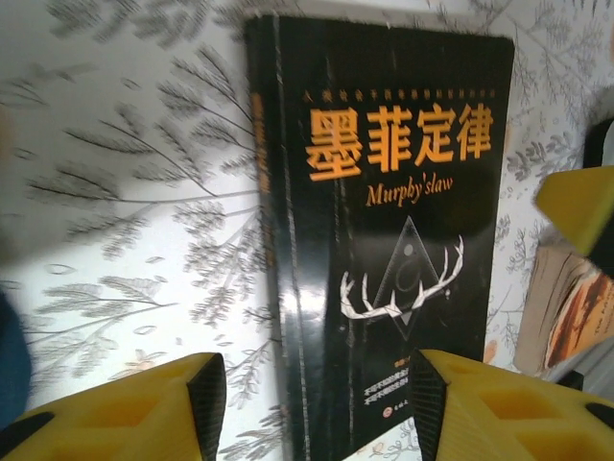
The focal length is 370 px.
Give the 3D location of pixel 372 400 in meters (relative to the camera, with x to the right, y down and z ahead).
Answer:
(0.033, 0.090, 0.199)

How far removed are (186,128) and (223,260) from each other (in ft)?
0.173

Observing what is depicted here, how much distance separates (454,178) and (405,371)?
109mm

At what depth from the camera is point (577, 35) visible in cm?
26.0

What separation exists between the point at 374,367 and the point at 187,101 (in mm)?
153

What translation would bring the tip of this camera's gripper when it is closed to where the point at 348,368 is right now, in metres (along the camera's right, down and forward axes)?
(0.017, 0.033, 0.091)

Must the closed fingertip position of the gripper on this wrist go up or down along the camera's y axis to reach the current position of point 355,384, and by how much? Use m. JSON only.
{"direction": "down", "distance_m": 0.044}

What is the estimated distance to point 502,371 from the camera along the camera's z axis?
7.6cm

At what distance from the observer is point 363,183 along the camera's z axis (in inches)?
6.44

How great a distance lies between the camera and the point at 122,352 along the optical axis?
13.7 centimetres

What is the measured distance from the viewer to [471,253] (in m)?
0.219

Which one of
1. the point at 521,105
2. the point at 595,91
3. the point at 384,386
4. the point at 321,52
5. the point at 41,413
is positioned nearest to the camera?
the point at 41,413

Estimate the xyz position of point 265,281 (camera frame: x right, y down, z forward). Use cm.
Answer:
(-2.0, 2.2, 16.4)

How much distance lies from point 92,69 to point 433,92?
0.139 metres

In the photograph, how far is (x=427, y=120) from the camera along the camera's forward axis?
0.578 ft

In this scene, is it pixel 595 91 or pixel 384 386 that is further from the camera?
pixel 595 91

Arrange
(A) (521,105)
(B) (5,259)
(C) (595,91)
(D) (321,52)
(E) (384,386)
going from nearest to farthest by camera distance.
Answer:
(B) (5,259)
(D) (321,52)
(E) (384,386)
(A) (521,105)
(C) (595,91)

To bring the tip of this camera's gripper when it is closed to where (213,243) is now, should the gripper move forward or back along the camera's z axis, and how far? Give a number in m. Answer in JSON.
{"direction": "forward", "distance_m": 0.054}

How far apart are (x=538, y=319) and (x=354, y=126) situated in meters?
0.245

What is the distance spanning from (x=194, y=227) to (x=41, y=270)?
0.164ft

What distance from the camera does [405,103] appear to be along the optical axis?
6.56 inches

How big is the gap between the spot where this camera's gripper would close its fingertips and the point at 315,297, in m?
0.070

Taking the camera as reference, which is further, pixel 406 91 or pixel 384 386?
pixel 384 386

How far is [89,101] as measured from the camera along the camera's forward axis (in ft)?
0.378

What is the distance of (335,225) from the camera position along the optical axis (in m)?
0.160

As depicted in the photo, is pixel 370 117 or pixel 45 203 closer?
pixel 45 203

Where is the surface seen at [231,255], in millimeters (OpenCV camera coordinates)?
(-32, 10, 153)
